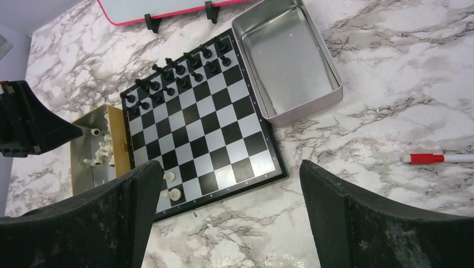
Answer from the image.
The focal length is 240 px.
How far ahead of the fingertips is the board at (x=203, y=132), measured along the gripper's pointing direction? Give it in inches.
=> Close to 7.4 inches.
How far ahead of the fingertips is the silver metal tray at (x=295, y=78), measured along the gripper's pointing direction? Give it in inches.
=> Close to 9.1 inches.
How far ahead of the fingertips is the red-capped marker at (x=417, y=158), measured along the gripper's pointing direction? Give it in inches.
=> Close to 3.2 inches.
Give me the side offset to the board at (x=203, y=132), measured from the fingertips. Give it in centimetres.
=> Best guess: 5.4 centimetres to the left.
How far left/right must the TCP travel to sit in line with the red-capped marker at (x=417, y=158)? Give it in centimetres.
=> 22.0 centimetres to the right.
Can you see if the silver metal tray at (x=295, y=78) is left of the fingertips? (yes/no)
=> No
